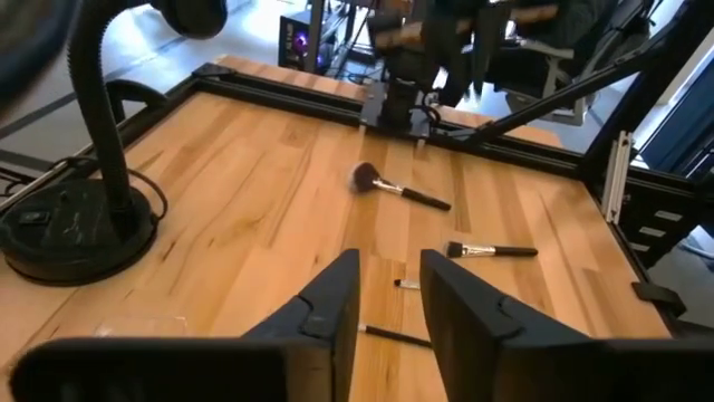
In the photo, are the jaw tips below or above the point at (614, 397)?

above

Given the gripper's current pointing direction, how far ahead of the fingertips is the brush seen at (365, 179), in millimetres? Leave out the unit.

412

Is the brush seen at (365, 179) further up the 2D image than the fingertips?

yes

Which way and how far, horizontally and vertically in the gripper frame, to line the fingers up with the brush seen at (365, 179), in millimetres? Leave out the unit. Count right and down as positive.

-3, 90

